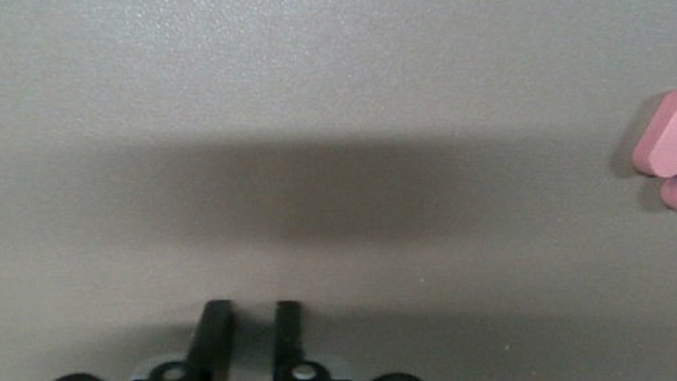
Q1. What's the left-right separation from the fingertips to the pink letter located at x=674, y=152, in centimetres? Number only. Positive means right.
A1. 11.8

